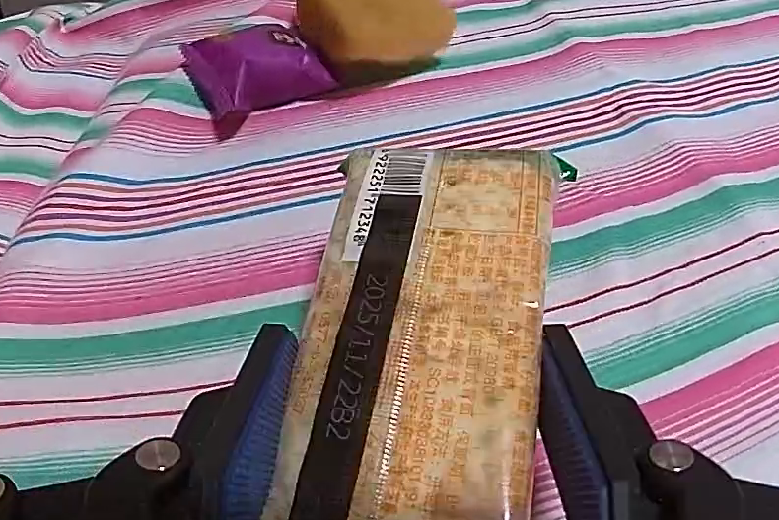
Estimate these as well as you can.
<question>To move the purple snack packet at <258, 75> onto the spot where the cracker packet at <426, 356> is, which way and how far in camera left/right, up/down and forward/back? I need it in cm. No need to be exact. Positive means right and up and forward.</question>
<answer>[7, -8, -15]</answer>
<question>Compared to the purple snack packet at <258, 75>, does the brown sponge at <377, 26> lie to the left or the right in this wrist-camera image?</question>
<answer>right</answer>
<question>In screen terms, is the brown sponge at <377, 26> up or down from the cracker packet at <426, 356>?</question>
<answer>up</answer>
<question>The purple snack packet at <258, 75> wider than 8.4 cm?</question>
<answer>Nope.</answer>
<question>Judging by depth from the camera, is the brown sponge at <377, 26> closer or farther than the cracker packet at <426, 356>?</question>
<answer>farther</answer>
